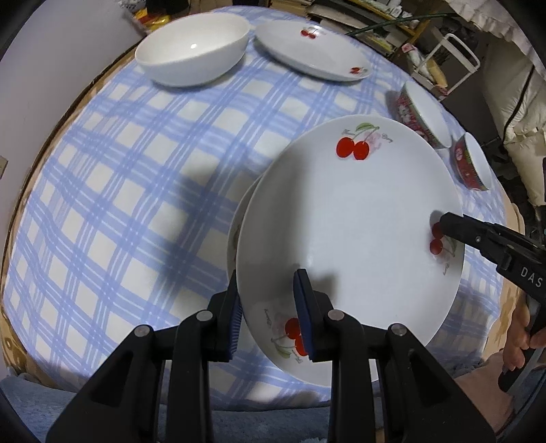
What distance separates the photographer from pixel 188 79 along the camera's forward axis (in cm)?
17.1

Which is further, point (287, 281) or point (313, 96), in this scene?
point (313, 96)

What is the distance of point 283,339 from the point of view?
0.110 metres

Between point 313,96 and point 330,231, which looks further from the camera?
point 313,96

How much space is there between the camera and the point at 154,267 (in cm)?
15.8

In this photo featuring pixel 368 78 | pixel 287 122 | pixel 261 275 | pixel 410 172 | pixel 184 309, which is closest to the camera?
pixel 261 275

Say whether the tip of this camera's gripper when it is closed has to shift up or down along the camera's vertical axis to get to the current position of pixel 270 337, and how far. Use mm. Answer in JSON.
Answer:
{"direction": "down", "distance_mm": 30}

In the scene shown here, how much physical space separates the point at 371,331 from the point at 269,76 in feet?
0.893

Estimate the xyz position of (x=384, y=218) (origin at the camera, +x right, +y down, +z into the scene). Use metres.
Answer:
(0.085, -0.003, 0.141)

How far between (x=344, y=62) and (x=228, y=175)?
289 mm

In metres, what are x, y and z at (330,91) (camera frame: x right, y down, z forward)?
(0.078, -0.170, 0.229)

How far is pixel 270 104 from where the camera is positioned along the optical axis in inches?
8.20

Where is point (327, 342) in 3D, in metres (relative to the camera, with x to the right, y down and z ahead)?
(0.021, 0.045, 0.068)

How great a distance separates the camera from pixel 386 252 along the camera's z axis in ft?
0.465

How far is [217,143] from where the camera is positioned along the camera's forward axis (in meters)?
0.189

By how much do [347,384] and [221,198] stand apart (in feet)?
0.549

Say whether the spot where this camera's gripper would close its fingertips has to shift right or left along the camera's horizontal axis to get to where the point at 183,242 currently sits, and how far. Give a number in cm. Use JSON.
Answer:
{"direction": "left", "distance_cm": 7.4}

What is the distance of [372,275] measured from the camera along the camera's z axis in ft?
0.461

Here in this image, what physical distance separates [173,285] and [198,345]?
11.6cm

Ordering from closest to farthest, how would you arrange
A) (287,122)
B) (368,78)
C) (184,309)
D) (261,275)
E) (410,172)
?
(261,275)
(410,172)
(184,309)
(287,122)
(368,78)

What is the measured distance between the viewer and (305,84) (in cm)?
22.4

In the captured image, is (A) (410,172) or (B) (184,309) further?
(B) (184,309)

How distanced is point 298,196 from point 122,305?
176 millimetres

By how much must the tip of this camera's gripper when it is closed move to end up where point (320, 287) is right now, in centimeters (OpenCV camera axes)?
(3.3, 0.9, 0.2)

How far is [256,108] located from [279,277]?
177mm

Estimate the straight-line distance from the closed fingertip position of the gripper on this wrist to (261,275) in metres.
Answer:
0.022

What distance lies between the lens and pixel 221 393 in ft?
0.475
